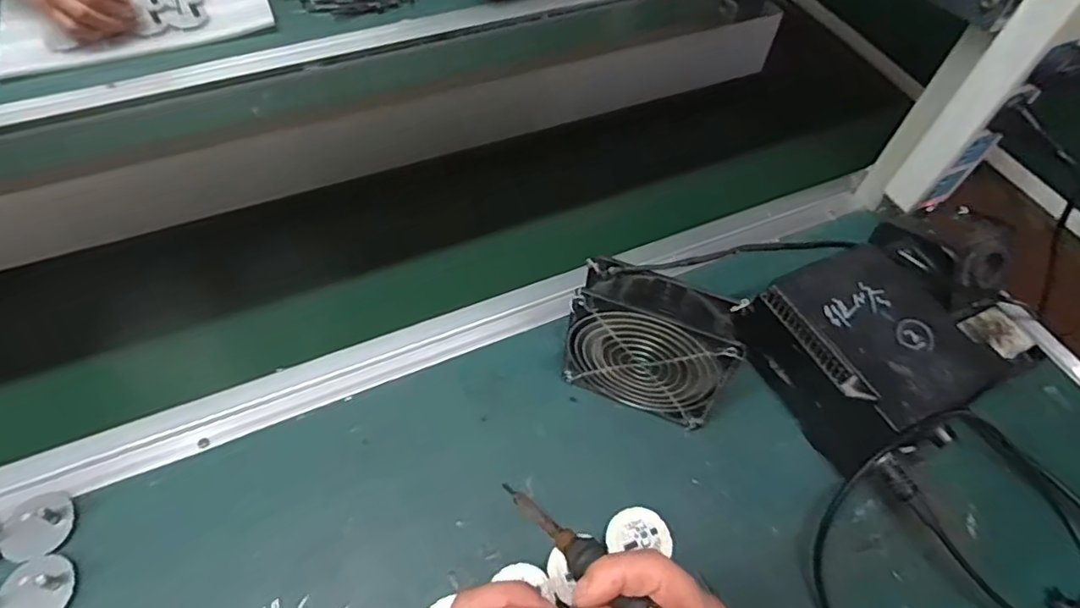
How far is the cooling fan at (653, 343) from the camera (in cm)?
44.1
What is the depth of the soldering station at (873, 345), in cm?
45.7
